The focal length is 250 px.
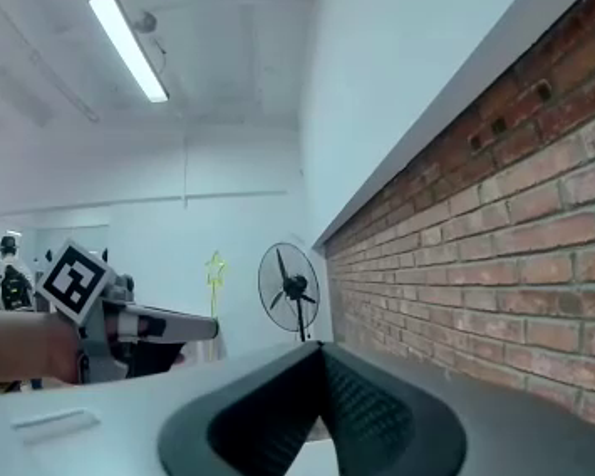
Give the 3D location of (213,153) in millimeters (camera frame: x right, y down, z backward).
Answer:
(-1054, -1041, -2998)

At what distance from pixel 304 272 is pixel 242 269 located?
0.84 m

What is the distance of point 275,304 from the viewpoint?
2.32 metres

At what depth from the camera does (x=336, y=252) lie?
7.023 ft

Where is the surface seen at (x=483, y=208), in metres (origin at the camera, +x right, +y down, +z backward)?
(0.404, -0.060, -0.465)

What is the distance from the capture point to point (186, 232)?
9.442 feet

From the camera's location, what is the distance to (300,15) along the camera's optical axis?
1601 mm

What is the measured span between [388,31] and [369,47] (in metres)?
0.14

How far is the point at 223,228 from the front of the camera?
2877 millimetres

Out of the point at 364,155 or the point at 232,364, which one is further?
the point at 364,155

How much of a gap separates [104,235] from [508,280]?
150.05 inches

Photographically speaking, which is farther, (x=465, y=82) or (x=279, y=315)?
(x=279, y=315)

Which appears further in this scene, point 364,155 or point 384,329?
point 384,329

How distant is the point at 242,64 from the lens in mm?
2139

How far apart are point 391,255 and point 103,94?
12.800 feet

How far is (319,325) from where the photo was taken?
8.742 ft

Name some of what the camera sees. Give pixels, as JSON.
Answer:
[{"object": "star stick", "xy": [217, 270]}]

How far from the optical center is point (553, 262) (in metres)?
0.30
